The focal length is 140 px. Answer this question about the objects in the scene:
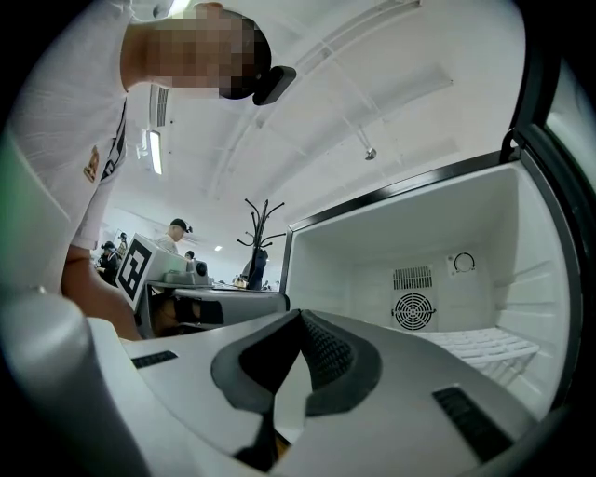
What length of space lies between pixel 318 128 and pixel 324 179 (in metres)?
1.440

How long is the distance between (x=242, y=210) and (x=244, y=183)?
4.380ft

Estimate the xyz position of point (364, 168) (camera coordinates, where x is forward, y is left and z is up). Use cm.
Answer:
(310.5, -164.9, 177.2)

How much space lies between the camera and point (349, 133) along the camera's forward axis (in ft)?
7.892

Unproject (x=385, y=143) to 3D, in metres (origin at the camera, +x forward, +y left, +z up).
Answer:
(2.336, -1.816, 2.018)

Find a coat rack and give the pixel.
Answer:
(257,224)

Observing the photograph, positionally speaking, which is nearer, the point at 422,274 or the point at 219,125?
the point at 422,274

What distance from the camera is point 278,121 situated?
232.6 centimetres

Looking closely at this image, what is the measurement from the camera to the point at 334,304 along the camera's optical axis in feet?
1.281

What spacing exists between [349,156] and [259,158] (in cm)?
219.3

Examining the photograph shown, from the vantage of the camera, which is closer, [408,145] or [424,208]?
[424,208]

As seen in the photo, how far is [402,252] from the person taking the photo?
327 millimetres

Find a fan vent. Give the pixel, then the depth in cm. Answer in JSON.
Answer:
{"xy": [412, 310], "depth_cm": 29.1}

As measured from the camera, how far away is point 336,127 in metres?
2.327

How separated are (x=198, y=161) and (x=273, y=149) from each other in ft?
6.472

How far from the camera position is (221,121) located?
6.775 ft

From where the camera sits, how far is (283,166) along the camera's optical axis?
11.227 ft

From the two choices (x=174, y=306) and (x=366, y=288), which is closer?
(x=174, y=306)

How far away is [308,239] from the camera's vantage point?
0.351m
